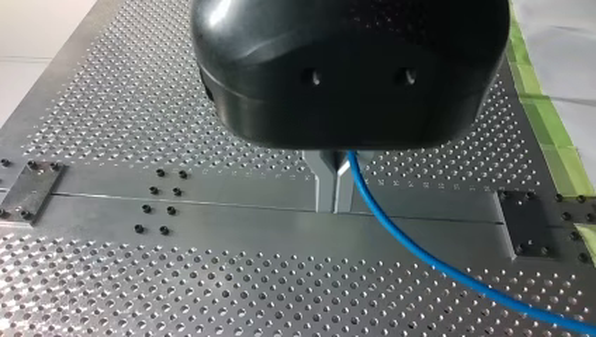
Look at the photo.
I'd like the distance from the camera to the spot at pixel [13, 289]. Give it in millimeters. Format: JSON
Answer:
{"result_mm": 463}
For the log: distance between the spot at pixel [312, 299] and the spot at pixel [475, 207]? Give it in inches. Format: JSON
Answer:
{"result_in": 9.8}
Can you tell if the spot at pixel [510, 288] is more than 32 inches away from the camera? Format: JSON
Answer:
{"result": false}
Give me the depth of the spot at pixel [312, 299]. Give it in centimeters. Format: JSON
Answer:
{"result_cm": 46.3}
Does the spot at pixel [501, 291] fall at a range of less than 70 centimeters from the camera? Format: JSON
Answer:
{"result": true}
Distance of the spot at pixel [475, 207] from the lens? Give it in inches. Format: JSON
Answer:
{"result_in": 21.7}
